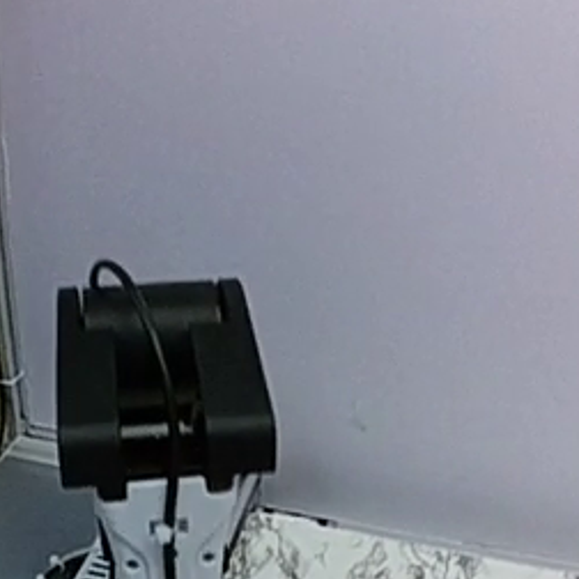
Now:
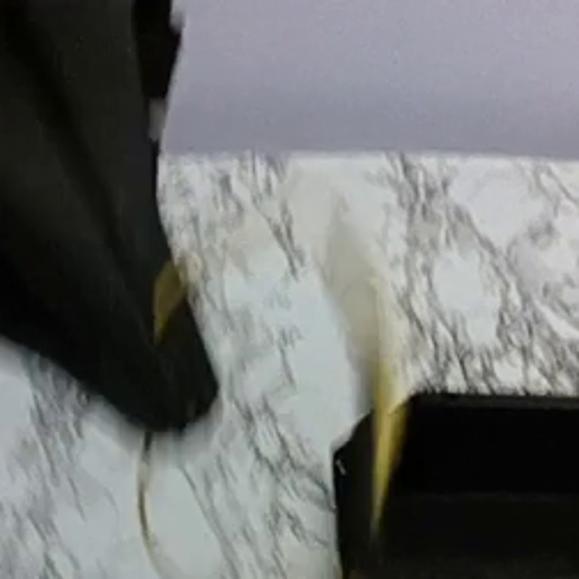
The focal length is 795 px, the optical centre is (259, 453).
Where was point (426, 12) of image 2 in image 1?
out of view
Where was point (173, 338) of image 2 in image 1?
moved
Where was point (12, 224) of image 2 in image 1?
moved
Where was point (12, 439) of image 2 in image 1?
out of view
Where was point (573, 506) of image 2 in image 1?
out of view
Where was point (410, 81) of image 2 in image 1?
out of view
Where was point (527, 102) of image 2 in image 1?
out of view
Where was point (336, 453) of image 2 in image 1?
out of view
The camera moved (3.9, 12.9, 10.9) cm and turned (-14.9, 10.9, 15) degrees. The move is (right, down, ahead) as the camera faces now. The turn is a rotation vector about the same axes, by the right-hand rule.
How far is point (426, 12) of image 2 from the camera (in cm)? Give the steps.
Match in image 1: out of view, so can't triangulate
Depth ≈ 65.8 cm
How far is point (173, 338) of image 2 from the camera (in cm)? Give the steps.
Match in image 1: it moved, so can't triangulate
Depth ≈ 11.9 cm
